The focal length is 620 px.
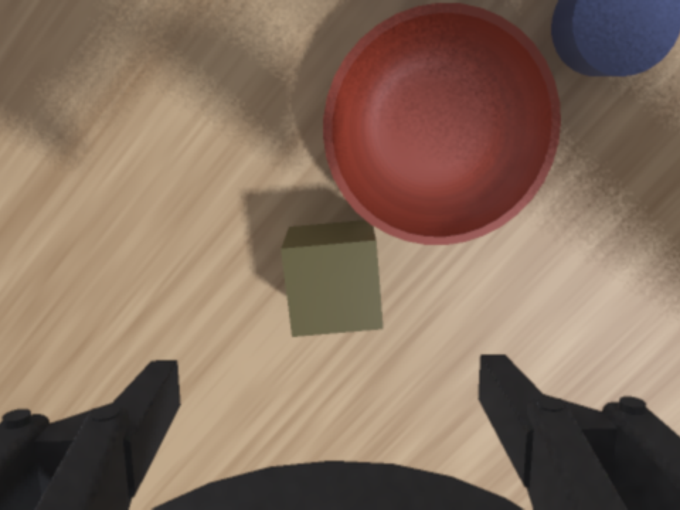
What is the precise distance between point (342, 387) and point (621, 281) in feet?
0.392

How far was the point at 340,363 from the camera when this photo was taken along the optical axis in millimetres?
250

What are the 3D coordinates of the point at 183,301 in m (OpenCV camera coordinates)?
(-0.061, 0.018, 0.243)

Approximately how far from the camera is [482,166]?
0.224 meters

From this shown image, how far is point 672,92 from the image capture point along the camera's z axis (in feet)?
0.724

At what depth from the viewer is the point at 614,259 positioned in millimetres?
238

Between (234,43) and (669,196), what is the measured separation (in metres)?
0.171

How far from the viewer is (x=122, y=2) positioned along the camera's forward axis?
8.40 inches

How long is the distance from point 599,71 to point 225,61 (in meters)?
0.127

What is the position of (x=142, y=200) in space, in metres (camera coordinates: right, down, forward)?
(-0.074, -0.020, 0.232)

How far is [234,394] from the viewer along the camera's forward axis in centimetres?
25.4

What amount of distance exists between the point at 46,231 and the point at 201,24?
97 millimetres

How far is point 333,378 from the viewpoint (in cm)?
25.2

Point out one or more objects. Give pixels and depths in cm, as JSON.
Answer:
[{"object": "cube", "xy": [332, 278], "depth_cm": 20.7}, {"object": "bowl", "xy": [441, 123], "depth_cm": 22.0}, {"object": "cap", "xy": [615, 34], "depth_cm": 19.5}]

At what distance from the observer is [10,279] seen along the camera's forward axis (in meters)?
0.241
